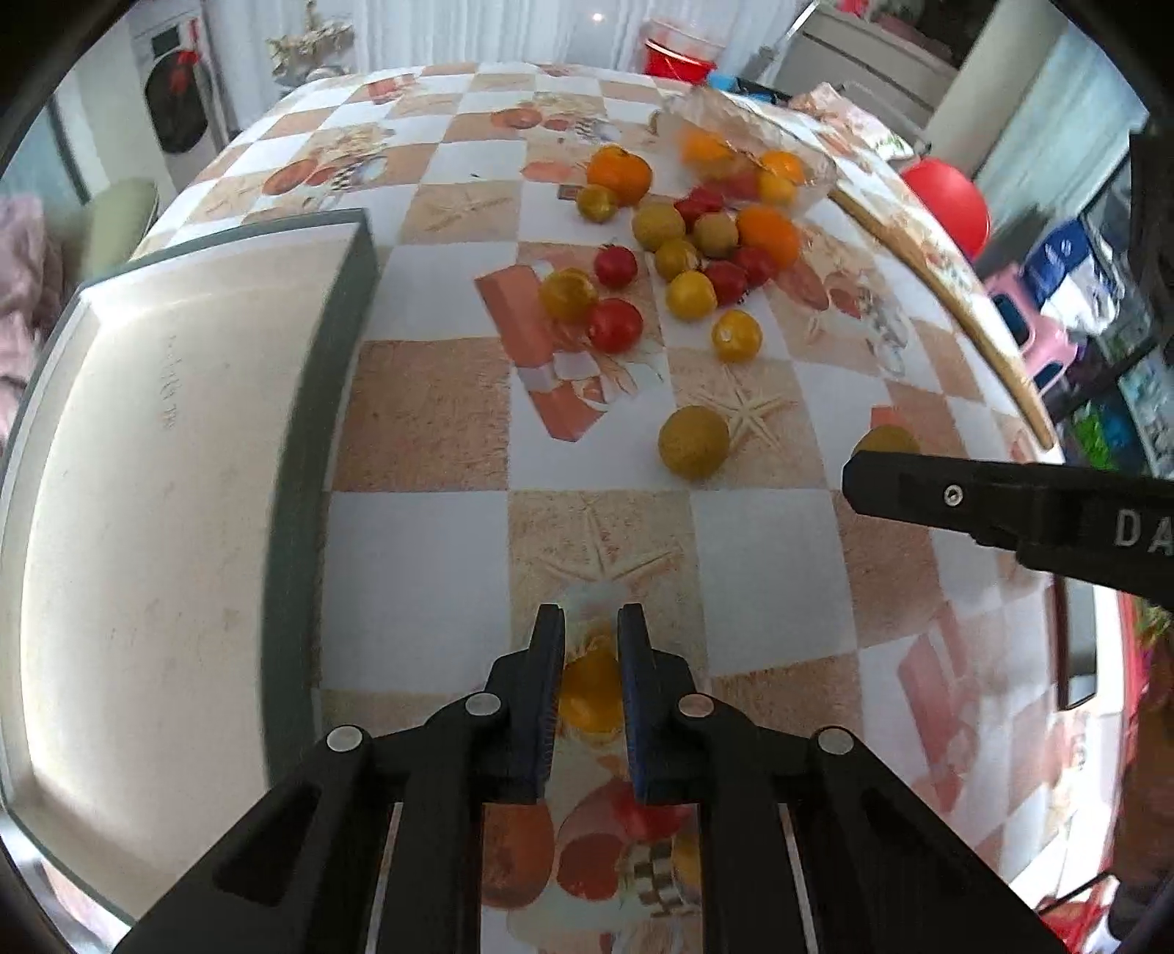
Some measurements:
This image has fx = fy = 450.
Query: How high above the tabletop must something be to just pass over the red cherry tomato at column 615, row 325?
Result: 0.7 in
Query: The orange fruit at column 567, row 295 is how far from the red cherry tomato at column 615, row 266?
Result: 1.3 in
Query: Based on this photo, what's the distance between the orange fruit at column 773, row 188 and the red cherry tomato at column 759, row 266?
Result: 2.7 in
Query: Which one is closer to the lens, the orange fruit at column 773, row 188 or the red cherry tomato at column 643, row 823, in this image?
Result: the red cherry tomato
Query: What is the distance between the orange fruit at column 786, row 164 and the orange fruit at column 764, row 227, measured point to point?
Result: 4.2 in
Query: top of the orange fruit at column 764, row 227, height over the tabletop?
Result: 1.2 in
